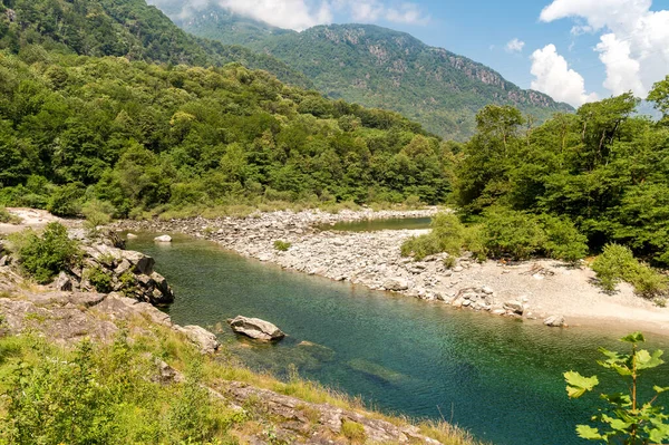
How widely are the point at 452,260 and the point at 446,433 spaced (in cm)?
1903

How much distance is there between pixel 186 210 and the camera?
5678 centimetres

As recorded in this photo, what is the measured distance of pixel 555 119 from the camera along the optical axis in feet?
119

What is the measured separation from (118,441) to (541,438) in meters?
11.6

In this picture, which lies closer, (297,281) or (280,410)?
(280,410)

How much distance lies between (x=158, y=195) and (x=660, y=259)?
57863 millimetres

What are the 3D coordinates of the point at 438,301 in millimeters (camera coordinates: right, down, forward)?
(6585, 5000, 24547)

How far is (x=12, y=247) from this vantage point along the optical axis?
20484 millimetres

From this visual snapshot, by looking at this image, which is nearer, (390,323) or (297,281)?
(390,323)

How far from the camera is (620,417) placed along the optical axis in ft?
10.8

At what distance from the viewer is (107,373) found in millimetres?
8930

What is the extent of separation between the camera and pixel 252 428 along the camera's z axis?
8.77m

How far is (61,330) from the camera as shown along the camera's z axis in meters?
11.2

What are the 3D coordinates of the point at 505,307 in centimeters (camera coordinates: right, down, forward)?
(1000, 495, 2270)

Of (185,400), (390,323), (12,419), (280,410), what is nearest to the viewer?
(12,419)

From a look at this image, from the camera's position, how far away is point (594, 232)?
28.4m

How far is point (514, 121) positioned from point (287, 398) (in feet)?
123

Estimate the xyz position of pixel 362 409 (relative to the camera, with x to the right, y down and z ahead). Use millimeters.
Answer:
(852, 5615, 11648)

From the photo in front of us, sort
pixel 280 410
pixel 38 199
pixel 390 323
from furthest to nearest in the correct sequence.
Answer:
pixel 38 199 → pixel 390 323 → pixel 280 410

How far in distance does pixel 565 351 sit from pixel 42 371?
19445 mm

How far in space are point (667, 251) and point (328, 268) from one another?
2232 centimetres

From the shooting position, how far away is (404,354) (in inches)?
687

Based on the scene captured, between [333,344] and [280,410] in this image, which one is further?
[333,344]
